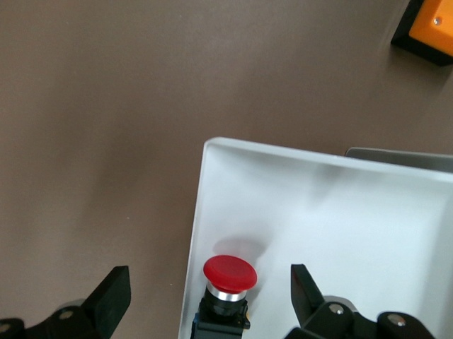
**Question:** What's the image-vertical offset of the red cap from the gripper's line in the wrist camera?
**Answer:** down: 1.4 cm

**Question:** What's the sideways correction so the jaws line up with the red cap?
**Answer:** right: 1.3 cm

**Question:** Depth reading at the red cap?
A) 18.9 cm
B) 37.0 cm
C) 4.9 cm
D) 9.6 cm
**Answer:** A

